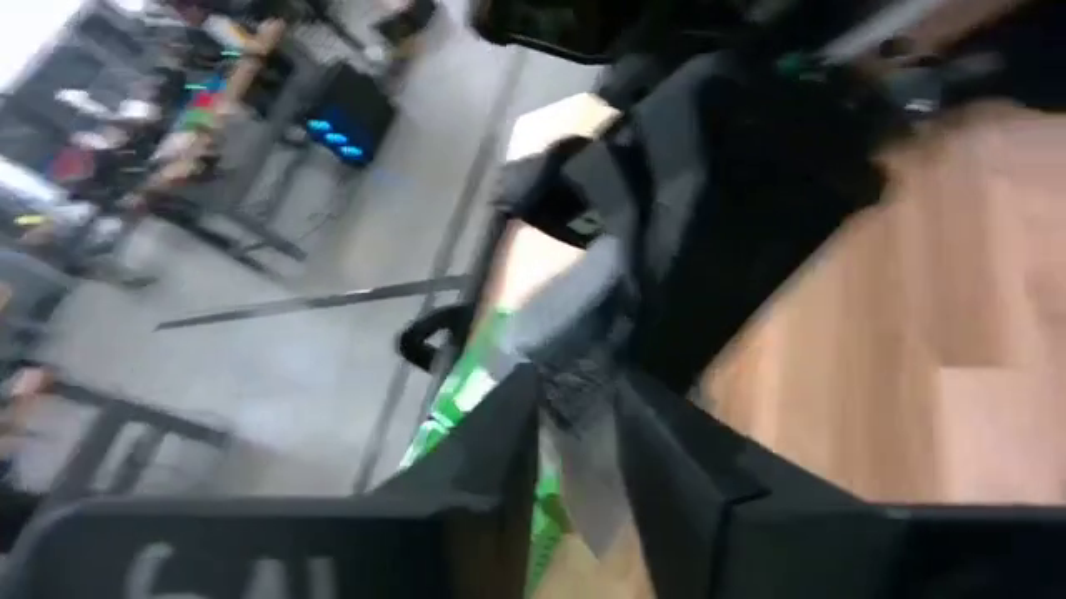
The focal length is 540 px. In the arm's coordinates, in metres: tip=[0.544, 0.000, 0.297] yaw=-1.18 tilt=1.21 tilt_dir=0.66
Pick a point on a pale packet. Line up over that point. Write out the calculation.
Pale packet: pixel (587, 450)
Going straight down, the gripper lands at: (606, 416)
Gap right in the picture ≈ -0.007 m
Gap up in the picture ≈ -0.005 m
Picture right, in the arm's axes = (cos(yaw), sin(yaw)) = (cos(-1.18), sin(-1.18)) = (0.381, -0.925)
Picture up, in the arm's axes = (-sin(yaw), cos(yaw)) = (0.925, 0.381)
Move = gap right · picture right + gap up · picture up = -0.007 · (0.381, -0.925) + (-0.005) · (0.925, 0.381) = (-0.007, 0.005) m
Goal = tip + move = (0.544, 0.000) + (-0.007, 0.005) = (0.537, 0.005) m
Distance to move = √((-0.007)² + 0.005²) = 0.009 m
Already lined up (within 0.02 m)? 0.009 < 0.02, so yes
